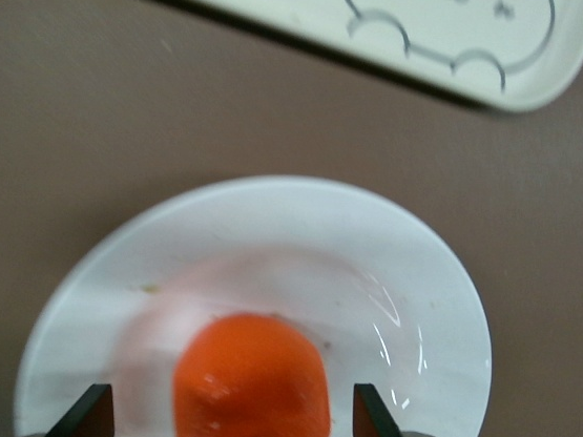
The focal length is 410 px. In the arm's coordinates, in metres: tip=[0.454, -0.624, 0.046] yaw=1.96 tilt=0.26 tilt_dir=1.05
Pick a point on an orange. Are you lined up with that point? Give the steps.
Orange: pixel (251, 397)
Spot straight below the gripper: (234, 392)
Gap right in the image ≈ 0.006 m
Gap up in the image ≈ 0.002 m
Image right, in the arm's axes = (cos(yaw), sin(yaw)) = (cos(1.96), sin(1.96)) = (-0.379, 0.925)
Image up, in the arm's axes = (-sin(yaw), cos(yaw)) = (-0.925, -0.379)
Move = gap right × image right + gap up × image up = 0.006 × (-0.379, 0.925) + 0.002 × (-0.925, -0.379) = (-0.004, 0.005) m
Target = tip + move = (0.454, -0.624) + (-0.004, 0.005) = (0.450, -0.619) m
Length of the move = √((-0.004)² + 0.005²) = 0.006 m
Lined up (within 0.02 m)? 0.006 < 0.02, so yes
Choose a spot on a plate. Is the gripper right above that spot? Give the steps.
Plate: pixel (340, 255)
Spot straight below the gripper: (234, 392)
Gap right in the image ≈ 0.056 m
Gap up in the image ≈ 0.043 m
Image right, in the arm's axes = (cos(yaw), sin(yaw)) = (cos(1.96), sin(1.96)) = (-0.379, 0.925)
Image up, in the arm's axes = (-sin(yaw), cos(yaw)) = (-0.925, -0.379)
Move = gap right × image right + gap up × image up = 0.056 × (-0.379, 0.925) + 0.043 × (-0.925, -0.379) = (-0.061, 0.036) m
Target = tip + move = (0.454, -0.624) + (-0.061, 0.036) = (0.393, -0.588) m
Length of the move = √((-0.061)² + 0.036²) = 0.071 m
Lined up (within 0.02 m)? 0.071 ≥ 0.02, so no
